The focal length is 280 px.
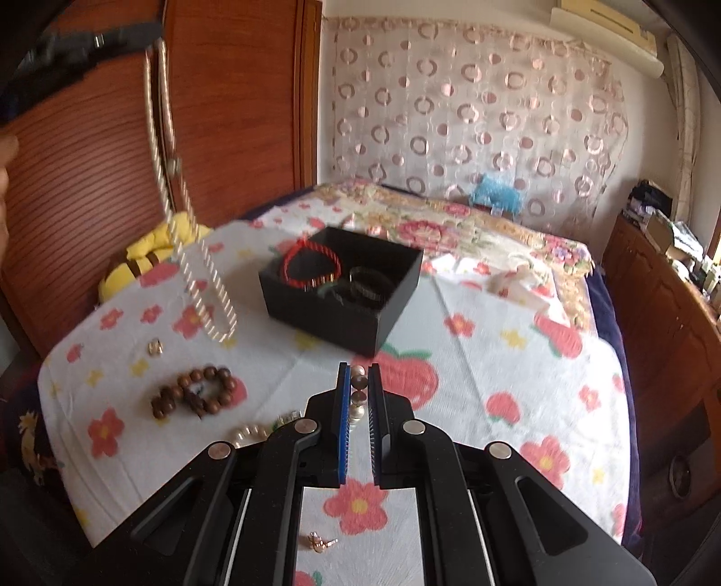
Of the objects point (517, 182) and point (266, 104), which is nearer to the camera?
point (266, 104)

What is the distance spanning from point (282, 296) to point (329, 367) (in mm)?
79

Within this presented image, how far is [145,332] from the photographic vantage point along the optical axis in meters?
0.259

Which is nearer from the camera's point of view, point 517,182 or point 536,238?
point 536,238

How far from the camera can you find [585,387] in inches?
8.48

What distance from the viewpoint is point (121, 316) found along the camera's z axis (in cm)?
27.6

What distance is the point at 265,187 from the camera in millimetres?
1154

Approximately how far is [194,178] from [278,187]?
0.494 m

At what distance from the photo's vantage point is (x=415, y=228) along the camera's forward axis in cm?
112.4

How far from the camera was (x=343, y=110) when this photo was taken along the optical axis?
72.71 inches

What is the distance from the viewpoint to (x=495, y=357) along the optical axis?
0.254 meters

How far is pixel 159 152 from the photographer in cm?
63.9

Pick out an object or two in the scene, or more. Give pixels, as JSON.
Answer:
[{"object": "long pearl necklace", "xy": [203, 254]}, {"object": "big-pearl strand", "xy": [358, 396]}]

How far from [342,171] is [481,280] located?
5.915ft

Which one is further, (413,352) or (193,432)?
(413,352)

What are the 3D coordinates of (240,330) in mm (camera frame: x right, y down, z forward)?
(-125, 28, 273)

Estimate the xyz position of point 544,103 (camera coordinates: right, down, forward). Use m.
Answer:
(1.240, -1.341, 1.176)

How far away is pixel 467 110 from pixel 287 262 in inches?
76.82
